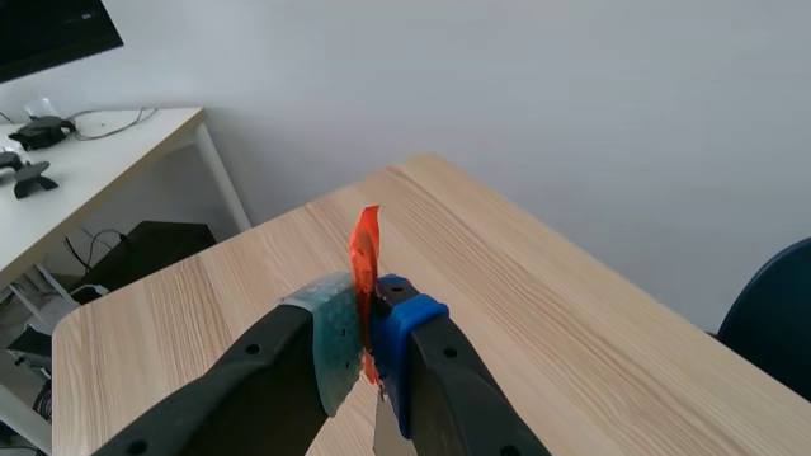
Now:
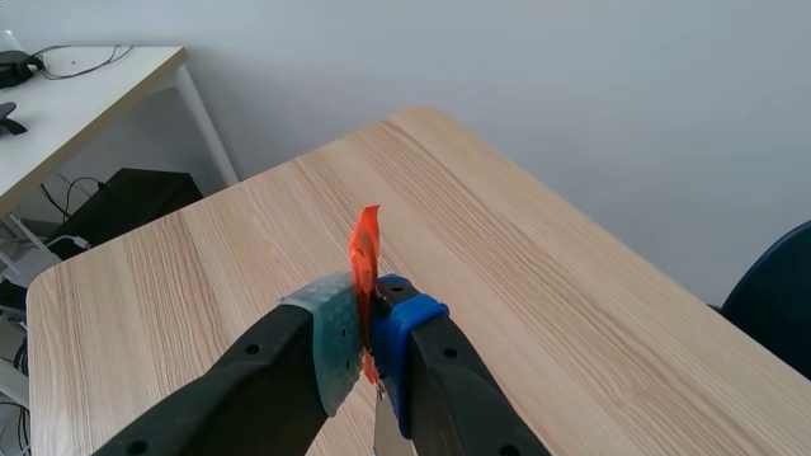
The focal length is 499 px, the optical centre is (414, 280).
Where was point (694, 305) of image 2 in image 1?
[687, 328]
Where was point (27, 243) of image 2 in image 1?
[49, 294]
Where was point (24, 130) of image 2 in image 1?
[56, 185]
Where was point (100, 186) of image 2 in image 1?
[122, 237]
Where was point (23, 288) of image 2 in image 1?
[46, 335]
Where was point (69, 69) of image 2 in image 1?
[98, 130]
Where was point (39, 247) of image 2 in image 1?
[63, 295]
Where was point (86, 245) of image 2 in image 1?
[107, 292]
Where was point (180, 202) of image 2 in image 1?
[198, 248]
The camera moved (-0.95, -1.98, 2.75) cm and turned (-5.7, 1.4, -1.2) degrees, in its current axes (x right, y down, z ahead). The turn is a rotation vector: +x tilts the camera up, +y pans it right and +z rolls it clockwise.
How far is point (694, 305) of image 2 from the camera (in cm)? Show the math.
Same point in image 1: (687, 328)
Lens distortion: small
With the camera's turn undone = (687, 328) rotated by (5.7, -1.4, 1.2) degrees = (669, 283)
Shift in x = 669 - 694 = -25 px
Pixels from centre = 669 - 414 = 255 px
Depth = (focal length · move right - pixels from centre · move ahead) / shift = (499 · (-0.95) - 255 · 2.75) / (-25) = (-474.05 - 701.25) / (-25) = -1175.3 / (-25) = 47.0 cm
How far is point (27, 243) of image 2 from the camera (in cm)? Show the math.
Same point in image 1: (49, 294)
Lens distortion: small
With the camera's turn undone = (49, 294) rotated by (5.7, -1.4, 1.2) degrees = (29, 236)
Shift in y = 236 - 243 = -7 px, too small to triangulate
Depth by eye ≈ 108.2 cm
